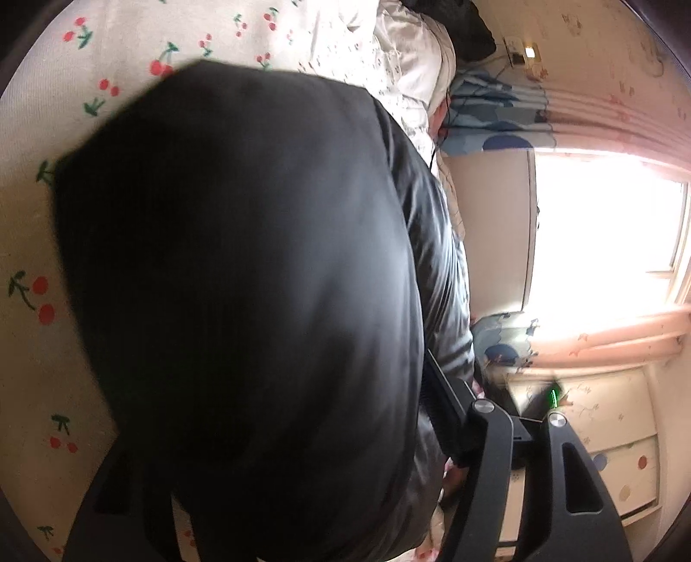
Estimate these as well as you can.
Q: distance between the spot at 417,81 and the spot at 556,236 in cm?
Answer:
110
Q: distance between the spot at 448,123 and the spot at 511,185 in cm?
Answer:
38
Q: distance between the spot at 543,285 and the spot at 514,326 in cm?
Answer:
29
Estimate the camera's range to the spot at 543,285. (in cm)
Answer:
119
